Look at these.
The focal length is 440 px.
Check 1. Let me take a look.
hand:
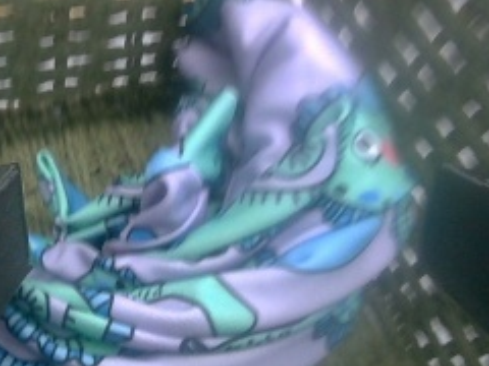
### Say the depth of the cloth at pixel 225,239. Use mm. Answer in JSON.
{"result_mm": 104}

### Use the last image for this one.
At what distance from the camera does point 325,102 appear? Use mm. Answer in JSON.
{"result_mm": 111}

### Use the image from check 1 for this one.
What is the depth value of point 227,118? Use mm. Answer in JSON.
{"result_mm": 111}

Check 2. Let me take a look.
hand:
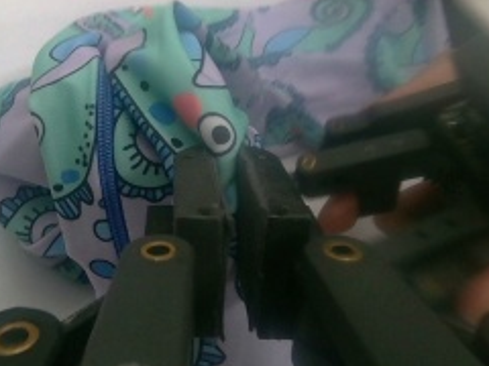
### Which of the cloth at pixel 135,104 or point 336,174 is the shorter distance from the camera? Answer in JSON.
{"result": "cloth at pixel 135,104"}

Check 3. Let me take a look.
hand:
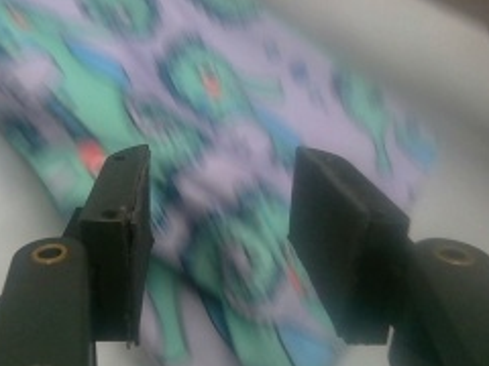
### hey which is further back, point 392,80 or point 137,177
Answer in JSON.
{"result": "point 392,80"}

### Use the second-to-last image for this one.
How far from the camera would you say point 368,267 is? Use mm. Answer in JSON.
{"result_mm": 73}

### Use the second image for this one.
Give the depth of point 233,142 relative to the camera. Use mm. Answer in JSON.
{"result_mm": 109}

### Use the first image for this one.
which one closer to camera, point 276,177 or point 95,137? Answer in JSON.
{"result": "point 276,177"}

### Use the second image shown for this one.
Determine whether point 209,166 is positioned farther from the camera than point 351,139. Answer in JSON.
{"result": false}

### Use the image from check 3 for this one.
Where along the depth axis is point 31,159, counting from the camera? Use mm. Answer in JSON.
{"result_mm": 149}

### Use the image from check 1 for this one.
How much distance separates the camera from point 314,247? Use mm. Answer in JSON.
{"result_mm": 104}

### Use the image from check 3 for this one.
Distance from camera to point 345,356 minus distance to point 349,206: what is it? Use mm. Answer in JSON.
{"result_mm": 71}

